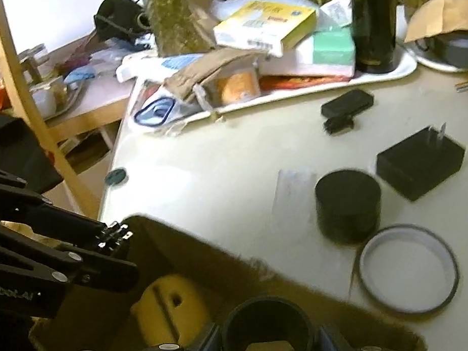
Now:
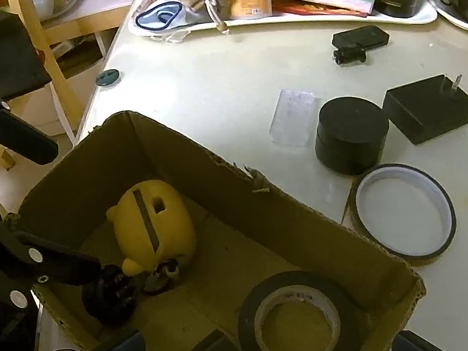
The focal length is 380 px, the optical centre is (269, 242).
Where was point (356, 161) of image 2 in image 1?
[355, 230]
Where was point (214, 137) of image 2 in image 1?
[220, 228]
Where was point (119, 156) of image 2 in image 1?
[135, 256]
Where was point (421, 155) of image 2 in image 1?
[418, 211]
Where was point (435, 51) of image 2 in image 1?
[420, 101]
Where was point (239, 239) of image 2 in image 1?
hidden
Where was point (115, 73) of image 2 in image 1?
[122, 172]
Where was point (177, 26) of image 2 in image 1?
[174, 119]
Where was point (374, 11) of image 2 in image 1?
[357, 72]
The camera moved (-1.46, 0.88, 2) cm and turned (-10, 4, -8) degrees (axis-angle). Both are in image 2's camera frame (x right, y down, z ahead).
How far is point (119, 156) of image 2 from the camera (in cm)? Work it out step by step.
Same point in image 1: (135, 256)
Lens distortion: too large to triangulate
Depth by eye ~ 26.8 cm
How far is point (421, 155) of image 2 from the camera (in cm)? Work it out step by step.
Same point in image 1: (418, 211)
Lens distortion: too large to triangulate
Depth by eye ~ 32.1 cm
